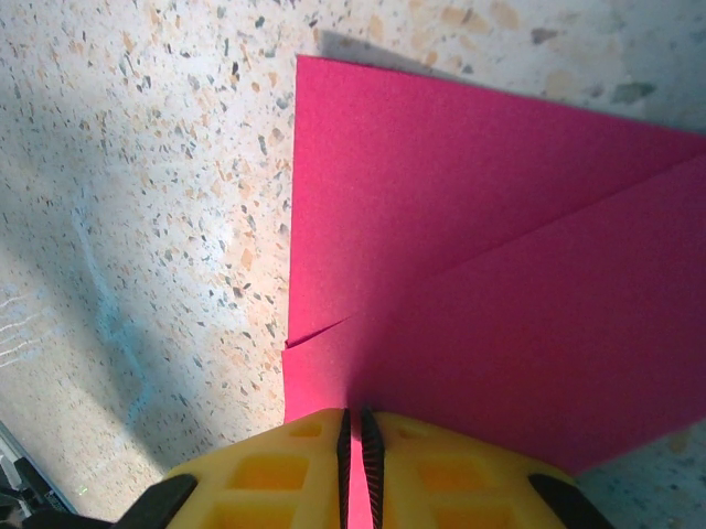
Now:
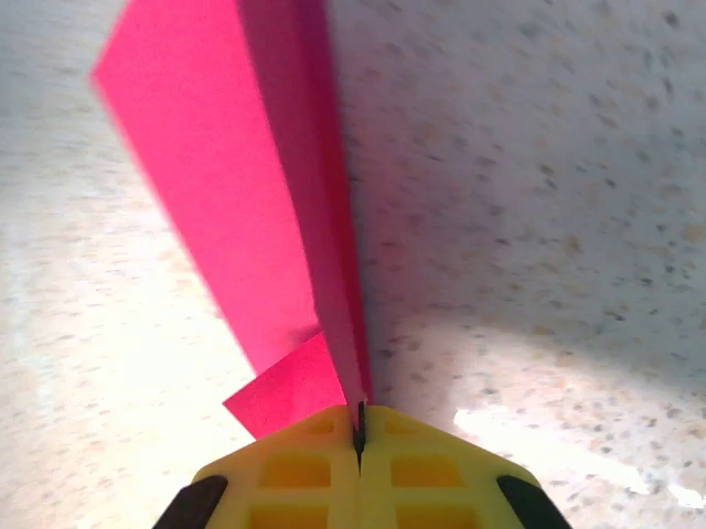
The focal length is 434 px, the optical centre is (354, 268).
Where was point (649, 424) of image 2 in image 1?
out of view
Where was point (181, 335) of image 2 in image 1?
hidden
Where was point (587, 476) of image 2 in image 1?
out of view
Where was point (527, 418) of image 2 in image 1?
out of view
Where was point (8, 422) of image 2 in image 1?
[84, 469]
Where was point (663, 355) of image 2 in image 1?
out of view
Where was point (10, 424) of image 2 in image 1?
[86, 472]
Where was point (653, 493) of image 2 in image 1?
out of view
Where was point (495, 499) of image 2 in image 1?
on the gripper
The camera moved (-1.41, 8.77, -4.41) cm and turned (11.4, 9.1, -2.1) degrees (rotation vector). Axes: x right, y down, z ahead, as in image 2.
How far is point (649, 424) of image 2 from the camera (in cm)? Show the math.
Match in image 1: out of view, so can't triangulate
Depth by eye ≈ 10.5 cm
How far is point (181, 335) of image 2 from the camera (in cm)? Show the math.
Match in image 1: hidden, so can't triangulate
Depth by eye ≈ 18.2 cm
